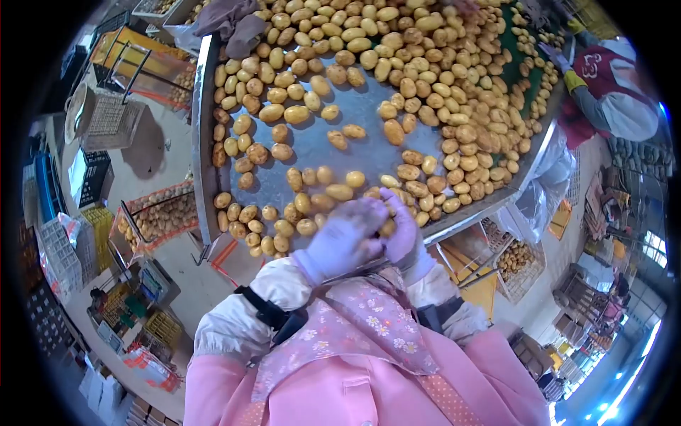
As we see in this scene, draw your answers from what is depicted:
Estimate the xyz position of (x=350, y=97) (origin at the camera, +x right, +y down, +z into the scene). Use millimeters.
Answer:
(-1, -289, 430)

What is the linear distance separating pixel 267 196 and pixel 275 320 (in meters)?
0.297

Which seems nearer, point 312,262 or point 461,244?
point 312,262

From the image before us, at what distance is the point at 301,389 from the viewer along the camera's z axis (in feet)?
0.573

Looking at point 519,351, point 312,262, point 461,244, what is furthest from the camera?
point 519,351

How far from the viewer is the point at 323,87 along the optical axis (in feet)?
1.292

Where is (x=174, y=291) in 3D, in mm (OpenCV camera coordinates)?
(-1520, 569, 1358)

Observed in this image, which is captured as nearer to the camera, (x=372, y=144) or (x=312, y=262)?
(x=312, y=262)

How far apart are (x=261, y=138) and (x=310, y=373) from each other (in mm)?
467

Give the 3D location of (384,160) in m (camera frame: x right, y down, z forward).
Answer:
(0.080, -0.154, 0.493)

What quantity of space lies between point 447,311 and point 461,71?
1.707 feet

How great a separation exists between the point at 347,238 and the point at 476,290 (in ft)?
2.644

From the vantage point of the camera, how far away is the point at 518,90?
40.4 cm

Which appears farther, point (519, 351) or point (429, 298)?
point (519, 351)

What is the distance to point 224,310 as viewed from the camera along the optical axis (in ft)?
0.880

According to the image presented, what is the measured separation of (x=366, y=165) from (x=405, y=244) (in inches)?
8.50

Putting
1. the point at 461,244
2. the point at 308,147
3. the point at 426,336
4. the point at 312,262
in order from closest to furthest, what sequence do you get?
1. the point at 426,336
2. the point at 312,262
3. the point at 308,147
4. the point at 461,244

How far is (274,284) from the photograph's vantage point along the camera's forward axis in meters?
0.307

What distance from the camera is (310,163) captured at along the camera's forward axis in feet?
1.591

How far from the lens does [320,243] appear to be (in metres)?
0.375

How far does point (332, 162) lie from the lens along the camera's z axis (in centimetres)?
49.2

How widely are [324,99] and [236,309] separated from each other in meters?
0.443

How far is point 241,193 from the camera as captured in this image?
48.4cm
